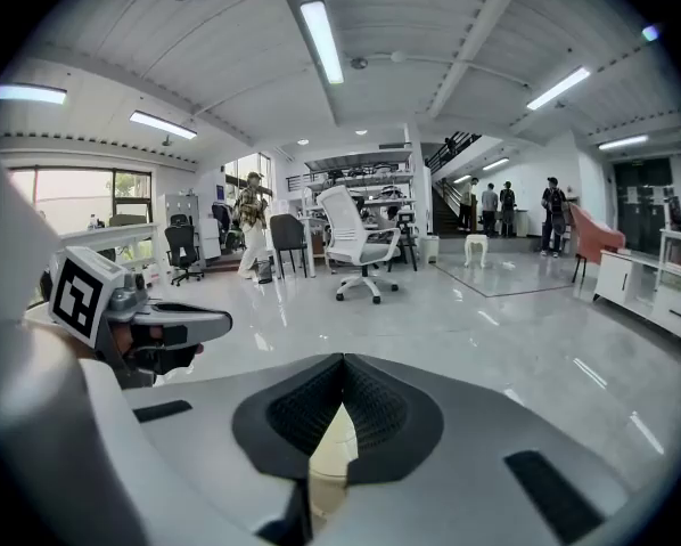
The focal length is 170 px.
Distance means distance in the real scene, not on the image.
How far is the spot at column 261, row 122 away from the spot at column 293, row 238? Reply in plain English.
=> Somewhere around 2.79 m.
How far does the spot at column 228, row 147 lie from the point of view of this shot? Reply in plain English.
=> I'd say 3.13 m.
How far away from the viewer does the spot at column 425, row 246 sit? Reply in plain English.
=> Roughly 2.35 m.
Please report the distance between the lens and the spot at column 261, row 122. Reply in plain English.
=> 2.58 m, roughly.
